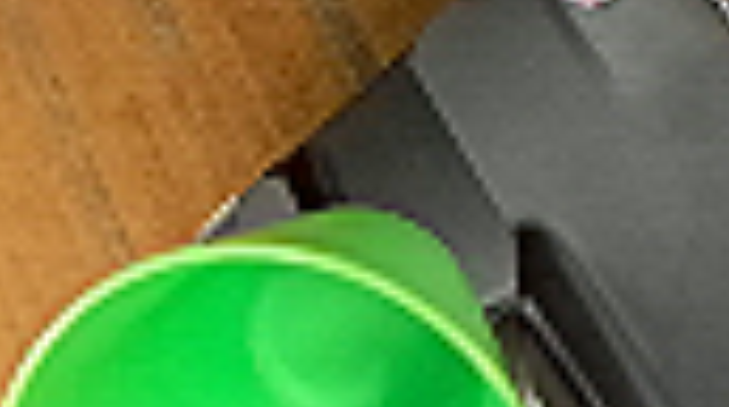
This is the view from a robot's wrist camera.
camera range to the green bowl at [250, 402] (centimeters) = 17.7
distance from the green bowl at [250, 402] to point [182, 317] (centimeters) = 2.8
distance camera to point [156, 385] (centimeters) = 16.1
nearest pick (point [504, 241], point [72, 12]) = point [504, 241]
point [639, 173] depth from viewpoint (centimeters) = 52.2
